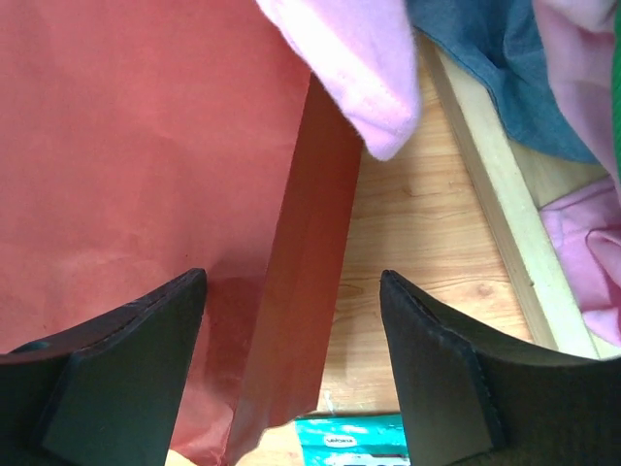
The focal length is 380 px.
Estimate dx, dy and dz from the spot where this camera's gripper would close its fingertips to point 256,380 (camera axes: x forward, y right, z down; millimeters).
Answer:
(10, -15, 44)

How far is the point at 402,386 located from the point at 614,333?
0.539ft

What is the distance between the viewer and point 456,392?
0.076m

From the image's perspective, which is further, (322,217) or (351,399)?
(351,399)

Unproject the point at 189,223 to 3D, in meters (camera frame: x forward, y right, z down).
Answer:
(0.156, -0.049, -0.003)

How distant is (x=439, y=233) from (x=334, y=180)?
3.54 inches

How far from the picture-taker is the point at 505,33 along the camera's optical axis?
21.1 cm

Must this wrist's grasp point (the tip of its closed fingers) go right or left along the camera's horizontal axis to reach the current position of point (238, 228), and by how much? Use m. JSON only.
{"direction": "left", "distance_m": 0.022}

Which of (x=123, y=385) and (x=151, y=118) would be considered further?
(x=151, y=118)

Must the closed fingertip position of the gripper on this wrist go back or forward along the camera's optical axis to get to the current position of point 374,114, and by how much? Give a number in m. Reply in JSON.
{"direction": "back", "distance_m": 0.045}

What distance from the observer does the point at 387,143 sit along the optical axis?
10.6 centimetres

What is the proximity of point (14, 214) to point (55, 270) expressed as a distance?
3.2 centimetres

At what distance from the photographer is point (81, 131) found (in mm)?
166

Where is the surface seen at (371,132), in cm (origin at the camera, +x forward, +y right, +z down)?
(10.8, 1.8, -2.8)

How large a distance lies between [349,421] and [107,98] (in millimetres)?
246

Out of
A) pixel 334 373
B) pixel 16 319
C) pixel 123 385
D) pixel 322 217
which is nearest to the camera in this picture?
pixel 123 385

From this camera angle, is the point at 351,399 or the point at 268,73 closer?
the point at 268,73

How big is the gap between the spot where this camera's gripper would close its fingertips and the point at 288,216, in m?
0.029

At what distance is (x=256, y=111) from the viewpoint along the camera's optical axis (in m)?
0.160

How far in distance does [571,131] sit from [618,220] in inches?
2.33

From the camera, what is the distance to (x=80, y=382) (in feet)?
0.225

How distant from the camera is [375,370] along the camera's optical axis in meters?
0.266

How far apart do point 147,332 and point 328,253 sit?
0.149 m

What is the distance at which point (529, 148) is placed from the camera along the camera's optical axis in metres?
0.239

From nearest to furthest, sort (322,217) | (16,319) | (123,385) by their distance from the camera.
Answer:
(123,385) < (16,319) < (322,217)

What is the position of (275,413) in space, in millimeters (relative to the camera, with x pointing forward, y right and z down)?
(187, -16, 91)

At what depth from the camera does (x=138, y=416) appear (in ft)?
0.302
